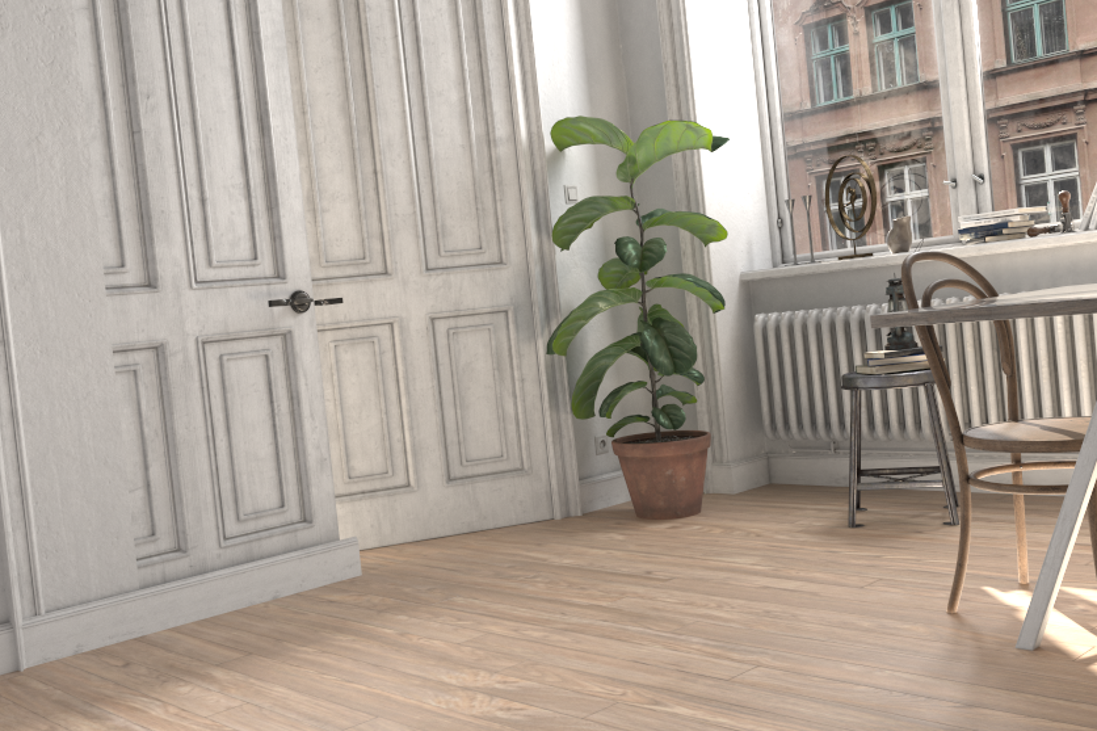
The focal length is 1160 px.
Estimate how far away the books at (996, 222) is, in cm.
436.7
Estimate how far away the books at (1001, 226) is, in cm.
437.7
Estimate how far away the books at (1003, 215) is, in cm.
436.4
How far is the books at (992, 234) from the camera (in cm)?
438.0
